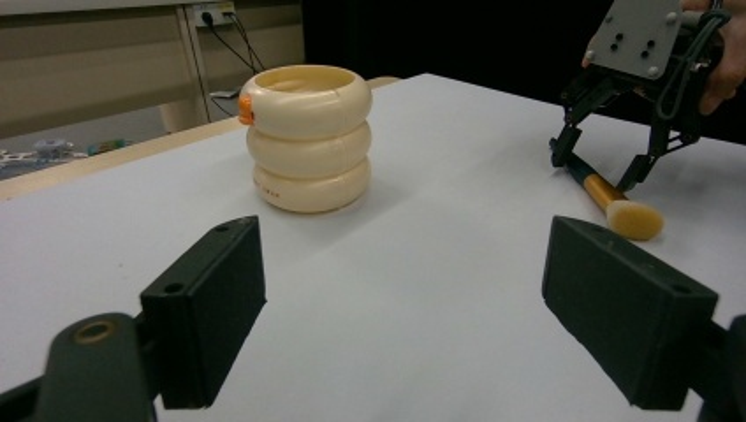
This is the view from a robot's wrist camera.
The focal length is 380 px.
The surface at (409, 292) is 0.0 in above the work surface.
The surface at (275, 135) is 2.8 in above the work surface.
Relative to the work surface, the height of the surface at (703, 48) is 5.1 in.
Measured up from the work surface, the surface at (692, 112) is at 3.3 in.
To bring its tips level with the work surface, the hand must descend 4.4 in.
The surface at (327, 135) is 2.8 in above the work surface.
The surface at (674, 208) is 0.0 in above the work surface.
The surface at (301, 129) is 3.0 in above the work surface.
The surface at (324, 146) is 2.4 in above the work surface.
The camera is 7.1 in above the work surface.
